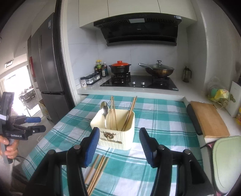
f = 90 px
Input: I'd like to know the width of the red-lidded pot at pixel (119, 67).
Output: about 20.4 cm
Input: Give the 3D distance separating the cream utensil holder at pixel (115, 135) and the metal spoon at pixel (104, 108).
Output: about 14.3 cm
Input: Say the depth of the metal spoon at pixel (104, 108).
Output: about 41.6 cm
